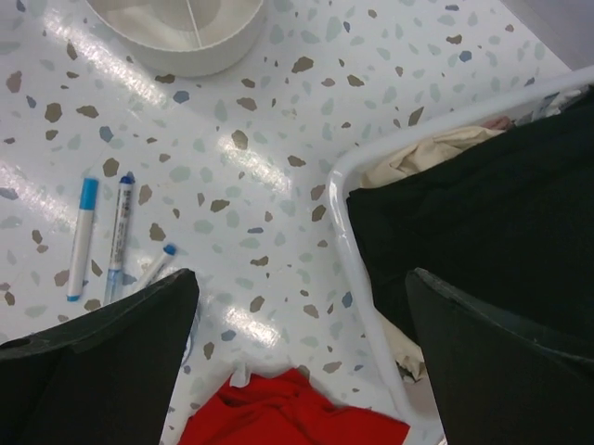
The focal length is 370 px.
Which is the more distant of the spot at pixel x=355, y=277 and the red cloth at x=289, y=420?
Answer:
That would be the red cloth at x=289, y=420.
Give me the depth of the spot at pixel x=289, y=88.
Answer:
About 0.380m from the camera.
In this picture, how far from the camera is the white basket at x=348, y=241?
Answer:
The white basket at x=348, y=241 sits about 0.301m away.
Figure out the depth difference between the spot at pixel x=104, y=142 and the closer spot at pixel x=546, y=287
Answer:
by 0.065m
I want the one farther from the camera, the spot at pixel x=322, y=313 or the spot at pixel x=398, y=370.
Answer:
The spot at pixel x=322, y=313 is further away.
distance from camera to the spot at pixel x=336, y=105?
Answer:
0.391m, roughly.
